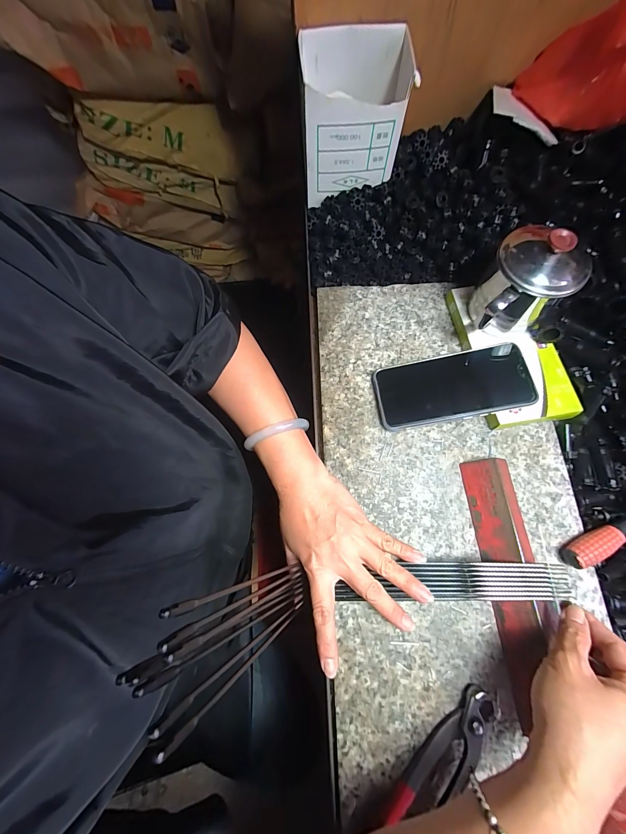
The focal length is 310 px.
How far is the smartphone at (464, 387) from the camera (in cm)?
33.7
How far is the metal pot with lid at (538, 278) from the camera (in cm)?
31.4
